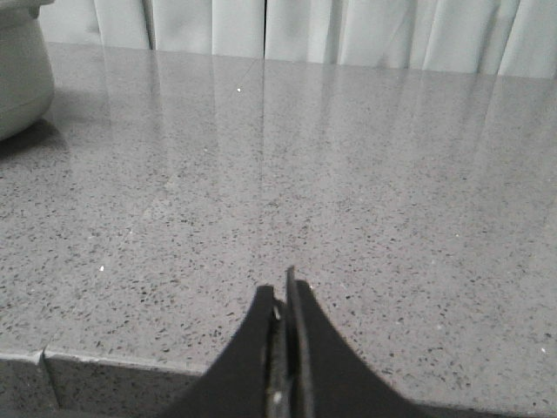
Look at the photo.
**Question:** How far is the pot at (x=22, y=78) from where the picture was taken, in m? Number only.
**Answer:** 0.343

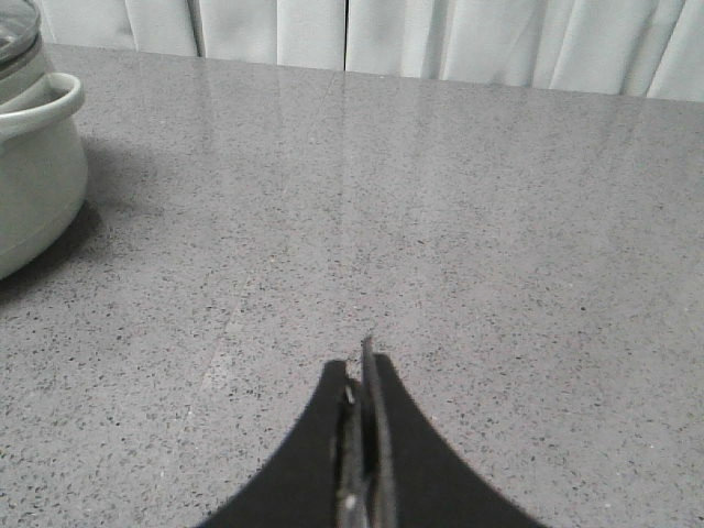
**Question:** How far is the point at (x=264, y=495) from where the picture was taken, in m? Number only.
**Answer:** 0.068

